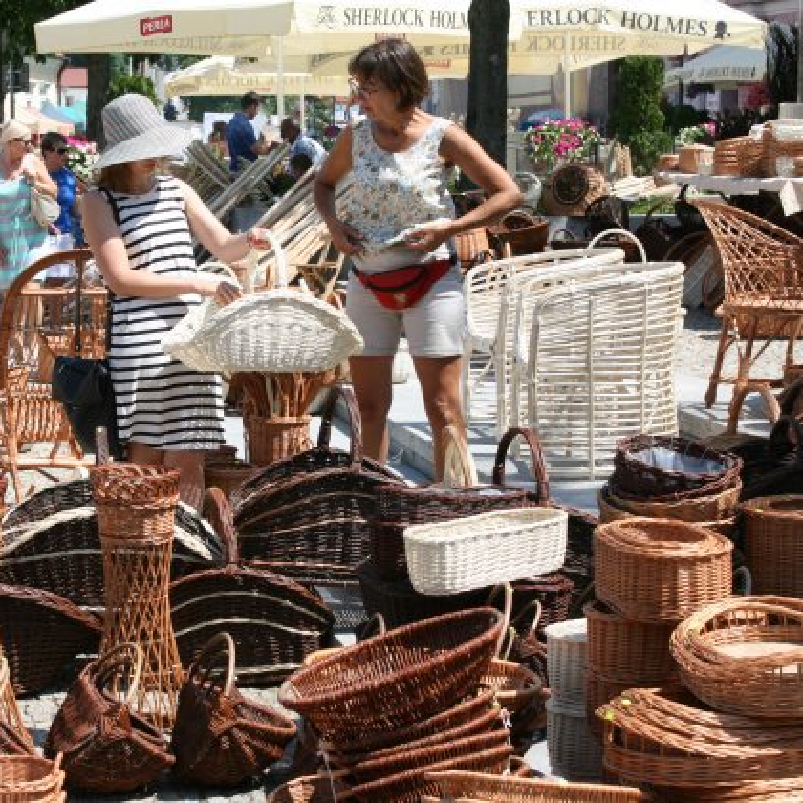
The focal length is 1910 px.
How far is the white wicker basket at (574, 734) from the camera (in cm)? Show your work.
Opposite edges: (570, 703), (575, 780)
True size ≈ 19.7 cm
Apparent size = sqrt((575 - 570)^2 + (780 - 703)^2) = 77 px
Depth = focal length * true size / apparent size = 1910 * 19.7 / 77 = 488.7 cm
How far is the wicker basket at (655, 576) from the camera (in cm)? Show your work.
Opposite edges: (593, 571), (733, 571)
True size ≈ 33.4 cm
Apparent size = 733 - 593 = 140 px
Depth = focal length * true size / apparent size = 1910 * 33.4 / 140 = 455.7 cm
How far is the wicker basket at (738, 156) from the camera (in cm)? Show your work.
Opposite edges: (712, 156), (764, 156)
True size ≈ 33.3 cm
Apparent size = 764 - 712 = 52 px
Depth = focal length * true size / apparent size = 1910 * 33.3 / 52 = 1223.1 cm
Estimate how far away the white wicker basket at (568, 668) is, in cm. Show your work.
Opposite edges: (567, 619), (571, 705)
True size ≈ 21.9 cm
Apparent size = sqrt((571 - 567)^2 + (705 - 619)^2) = 86 px
Depth = focal length * true size / apparent size = 1910 * 21.9 / 86 = 486.4 cm
